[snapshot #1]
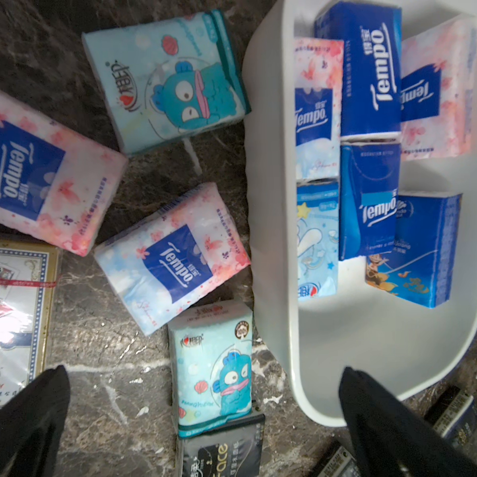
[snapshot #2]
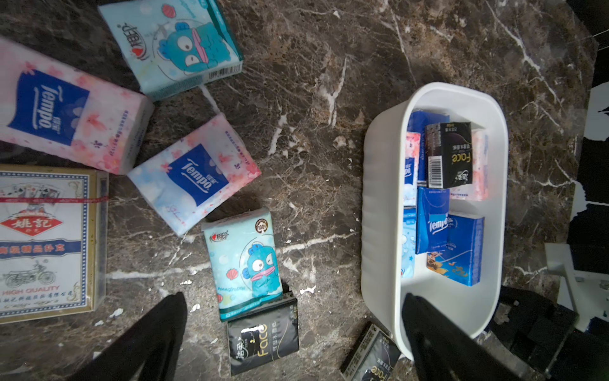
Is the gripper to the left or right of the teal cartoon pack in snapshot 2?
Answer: Right.
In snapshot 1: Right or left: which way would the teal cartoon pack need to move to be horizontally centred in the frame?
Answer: Right.
